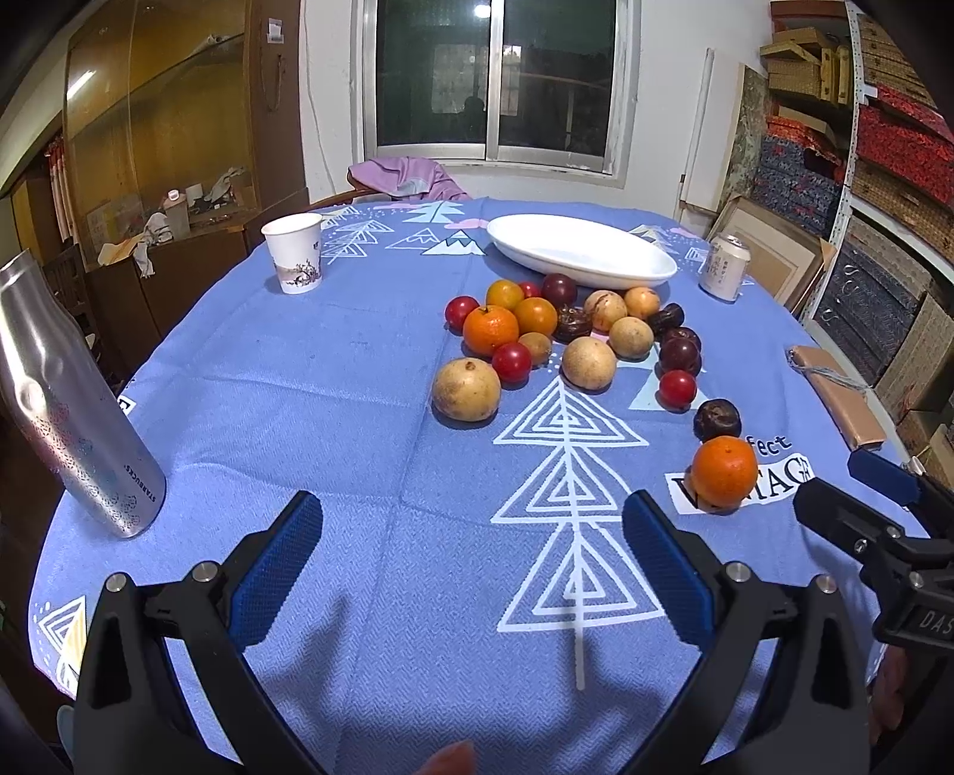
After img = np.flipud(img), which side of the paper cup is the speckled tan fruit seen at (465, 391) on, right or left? right
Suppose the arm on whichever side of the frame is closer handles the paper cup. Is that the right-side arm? no
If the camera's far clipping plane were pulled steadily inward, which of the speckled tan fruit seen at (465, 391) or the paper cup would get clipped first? the paper cup
